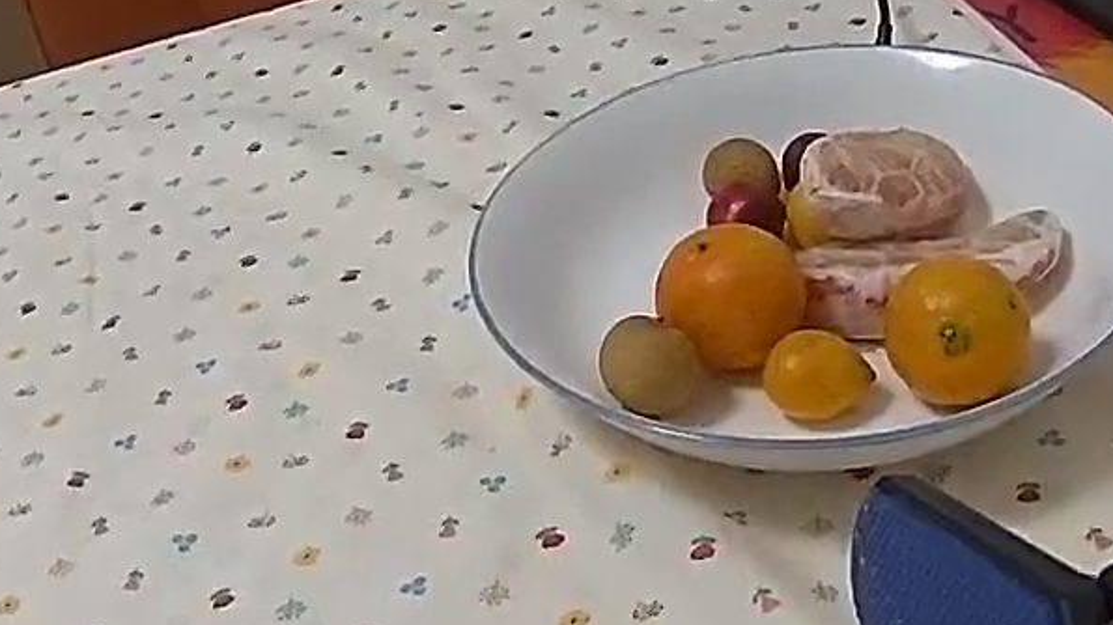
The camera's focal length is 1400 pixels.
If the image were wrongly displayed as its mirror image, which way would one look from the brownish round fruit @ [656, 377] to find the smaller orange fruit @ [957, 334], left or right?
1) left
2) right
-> 1
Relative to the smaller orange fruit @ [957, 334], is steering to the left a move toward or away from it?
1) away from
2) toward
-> 1
